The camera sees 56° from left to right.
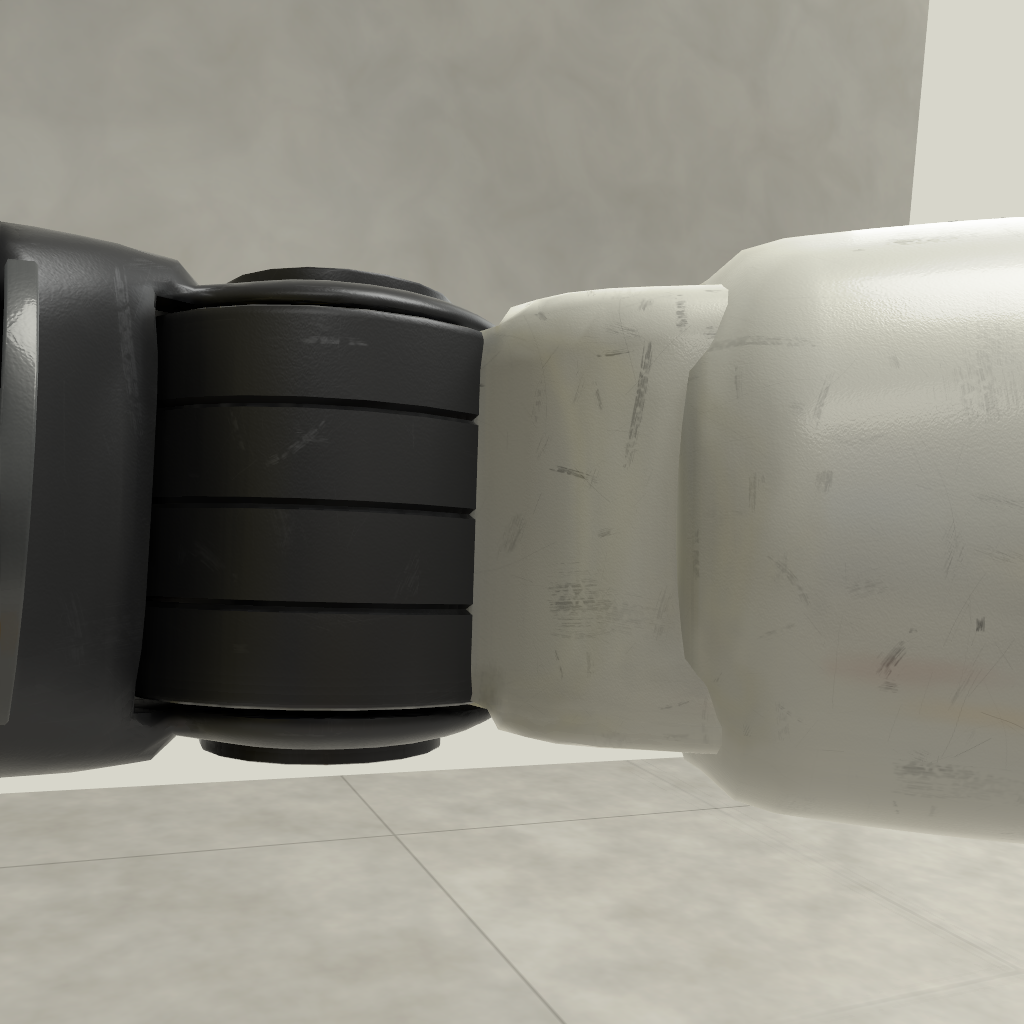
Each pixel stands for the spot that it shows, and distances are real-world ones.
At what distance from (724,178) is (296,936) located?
3.782 m

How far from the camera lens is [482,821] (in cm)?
205.5

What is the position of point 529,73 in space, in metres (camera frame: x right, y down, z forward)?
(0.070, -1.766, 3.880)

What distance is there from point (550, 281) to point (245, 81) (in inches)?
53.64

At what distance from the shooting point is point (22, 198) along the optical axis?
10.278ft

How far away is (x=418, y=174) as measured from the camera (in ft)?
12.147

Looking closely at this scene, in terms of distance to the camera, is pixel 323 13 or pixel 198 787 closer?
pixel 198 787

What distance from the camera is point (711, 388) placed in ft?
0.699

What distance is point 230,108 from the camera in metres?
3.395

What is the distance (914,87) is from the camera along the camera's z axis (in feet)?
15.665

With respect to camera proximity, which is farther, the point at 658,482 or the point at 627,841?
the point at 627,841

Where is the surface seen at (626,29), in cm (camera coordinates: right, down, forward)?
(48.3, -203.3, 406.0)

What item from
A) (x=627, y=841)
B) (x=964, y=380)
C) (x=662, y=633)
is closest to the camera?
(x=964, y=380)

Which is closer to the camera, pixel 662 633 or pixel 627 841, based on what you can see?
pixel 662 633

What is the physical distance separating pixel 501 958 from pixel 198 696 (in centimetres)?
138.0

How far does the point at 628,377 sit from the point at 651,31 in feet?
14.496

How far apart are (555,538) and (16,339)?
124 millimetres

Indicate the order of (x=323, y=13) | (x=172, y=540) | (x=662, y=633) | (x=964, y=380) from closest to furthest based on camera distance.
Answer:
(x=964, y=380) → (x=662, y=633) → (x=172, y=540) → (x=323, y=13)

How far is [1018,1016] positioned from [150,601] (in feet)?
5.257

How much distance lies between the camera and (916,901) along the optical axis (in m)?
1.812

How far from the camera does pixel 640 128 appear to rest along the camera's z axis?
13.499ft

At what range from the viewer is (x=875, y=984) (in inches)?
57.96

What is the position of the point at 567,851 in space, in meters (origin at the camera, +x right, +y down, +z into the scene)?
(0.111, 0.677, 1.921)
